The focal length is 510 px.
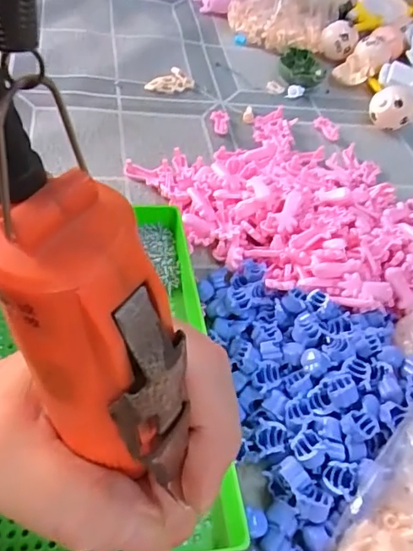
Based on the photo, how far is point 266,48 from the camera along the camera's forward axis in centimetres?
67.8

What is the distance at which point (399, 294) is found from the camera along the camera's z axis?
16.33 inches

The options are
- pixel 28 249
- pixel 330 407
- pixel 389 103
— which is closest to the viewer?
pixel 28 249

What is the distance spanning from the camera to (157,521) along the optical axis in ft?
0.517

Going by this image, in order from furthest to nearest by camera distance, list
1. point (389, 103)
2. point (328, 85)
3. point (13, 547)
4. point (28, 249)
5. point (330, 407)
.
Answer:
1. point (328, 85)
2. point (389, 103)
3. point (330, 407)
4. point (13, 547)
5. point (28, 249)

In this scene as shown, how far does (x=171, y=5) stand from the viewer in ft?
2.343

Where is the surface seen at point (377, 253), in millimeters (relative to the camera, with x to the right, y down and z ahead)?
(137, -18, 421)

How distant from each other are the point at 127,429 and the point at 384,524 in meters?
0.235

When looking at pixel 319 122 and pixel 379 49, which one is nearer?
pixel 319 122

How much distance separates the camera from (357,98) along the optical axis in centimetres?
64.3

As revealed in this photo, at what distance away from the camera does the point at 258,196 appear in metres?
0.427

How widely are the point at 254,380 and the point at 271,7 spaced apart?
0.547 metres

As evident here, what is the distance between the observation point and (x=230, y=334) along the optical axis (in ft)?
1.213

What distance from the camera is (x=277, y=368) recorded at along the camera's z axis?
34.9 centimetres

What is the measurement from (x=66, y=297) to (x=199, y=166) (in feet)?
1.310

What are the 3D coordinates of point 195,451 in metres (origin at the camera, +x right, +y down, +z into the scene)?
(-0.003, 0.051, 0.152)

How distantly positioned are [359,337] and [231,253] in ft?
0.383

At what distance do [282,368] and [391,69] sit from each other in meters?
0.470

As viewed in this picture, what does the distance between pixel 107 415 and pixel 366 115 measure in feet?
1.895

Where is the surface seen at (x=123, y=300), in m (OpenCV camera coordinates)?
(-0.016, 0.005, 0.100)

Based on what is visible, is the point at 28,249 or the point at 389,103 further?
the point at 389,103

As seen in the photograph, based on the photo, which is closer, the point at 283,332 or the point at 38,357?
the point at 38,357

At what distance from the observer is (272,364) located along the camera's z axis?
348 mm
